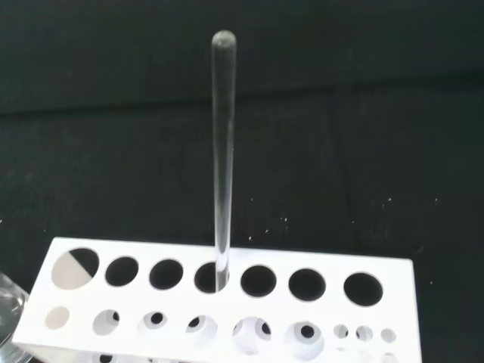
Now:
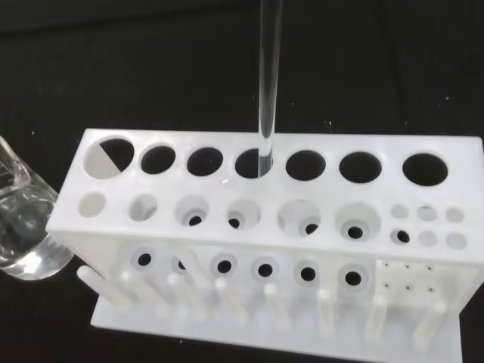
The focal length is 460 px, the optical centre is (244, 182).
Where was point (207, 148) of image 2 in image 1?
[169, 260]
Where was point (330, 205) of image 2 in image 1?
[279, 322]
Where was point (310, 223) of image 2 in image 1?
[265, 322]
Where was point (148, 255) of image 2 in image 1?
[110, 356]
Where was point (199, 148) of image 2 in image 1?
[161, 260]
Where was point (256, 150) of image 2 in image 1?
[214, 264]
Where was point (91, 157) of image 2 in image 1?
[58, 266]
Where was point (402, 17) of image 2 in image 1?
[351, 118]
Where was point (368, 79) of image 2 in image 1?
[320, 177]
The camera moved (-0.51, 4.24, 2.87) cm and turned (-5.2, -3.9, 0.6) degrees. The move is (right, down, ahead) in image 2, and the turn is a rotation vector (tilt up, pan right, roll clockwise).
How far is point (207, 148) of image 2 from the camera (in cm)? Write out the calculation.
Match in image 1: (169, 260)
Lens distortion: small
Without the rotation = (169, 260) rotated by (5.2, 3.9, -0.6) degrees = (202, 218)
Parallax in y = 218 - 148 = 70 px
Pixels from centre = 218 - 182 = 36 px
Depth = (focal length * move down - pixels from centre * move ahead) / parallax = (460 * 4.24 - 36 * 2.87) / 70 = (1950.4 - 103.32) / 70 = 1847.08 / 70 = 26.4 cm
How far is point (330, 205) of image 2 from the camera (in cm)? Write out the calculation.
Match in image 1: (279, 322)
Lens distortion: small
Without the rotation = (279, 322) rotated by (5.2, 3.9, -0.6) degrees = (311, 278)
Parallax in y = 278 - 205 = 73 px
Pixels from centre = 278 - 182 = 96 px
Depth = (focal length * move down - pixels from centre * move ahead) / parallax = (460 * 4.24 - 96 * 2.87) / 73 = (1950.4 - 275.52) / 73 = 1674.88 / 73 = 22.9 cm
